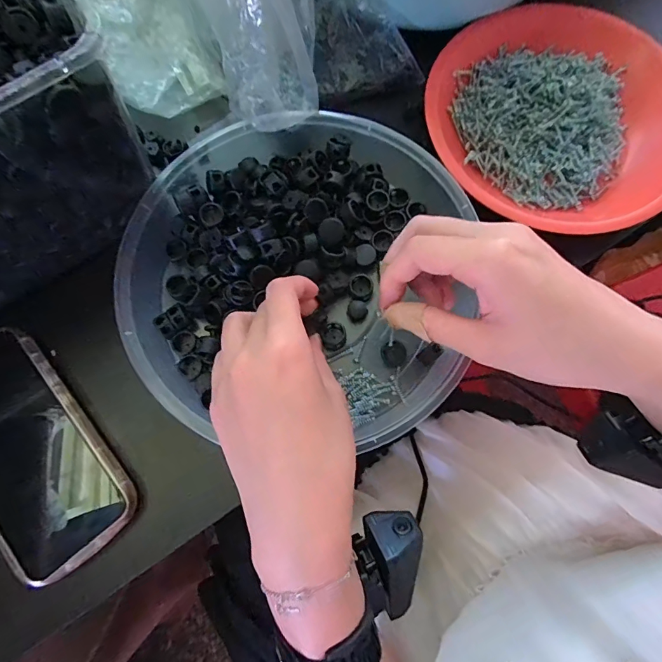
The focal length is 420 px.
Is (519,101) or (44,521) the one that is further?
(44,521)

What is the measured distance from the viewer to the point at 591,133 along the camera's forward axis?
306 mm

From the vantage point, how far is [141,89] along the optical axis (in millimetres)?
327

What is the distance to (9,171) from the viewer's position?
21.3 cm

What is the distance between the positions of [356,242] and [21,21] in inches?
8.66

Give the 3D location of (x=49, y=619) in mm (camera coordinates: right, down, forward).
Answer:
(-245, 250, 368)

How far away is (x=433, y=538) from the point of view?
0.375 meters

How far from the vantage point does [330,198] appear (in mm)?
296

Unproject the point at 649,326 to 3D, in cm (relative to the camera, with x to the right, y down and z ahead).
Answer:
(14.7, -0.2, 19.5)

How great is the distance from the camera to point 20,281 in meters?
0.290

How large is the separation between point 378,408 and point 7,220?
247 mm

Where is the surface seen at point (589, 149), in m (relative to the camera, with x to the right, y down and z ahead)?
(0.187, -0.131, 0.306)

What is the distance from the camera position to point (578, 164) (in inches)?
12.11

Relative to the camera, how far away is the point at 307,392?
20.5 cm

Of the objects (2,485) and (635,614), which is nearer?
(635,614)

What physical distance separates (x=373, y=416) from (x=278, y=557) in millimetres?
105

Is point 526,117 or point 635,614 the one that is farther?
point 526,117

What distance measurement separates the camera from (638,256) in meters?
1.006

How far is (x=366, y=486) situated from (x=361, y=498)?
0.015 m

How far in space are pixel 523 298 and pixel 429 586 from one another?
27.1 centimetres

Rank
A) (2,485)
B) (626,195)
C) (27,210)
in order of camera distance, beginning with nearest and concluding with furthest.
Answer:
(27,210)
(626,195)
(2,485)

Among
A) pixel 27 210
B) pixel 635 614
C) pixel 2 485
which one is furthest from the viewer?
pixel 2 485

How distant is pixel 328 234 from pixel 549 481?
0.278 metres
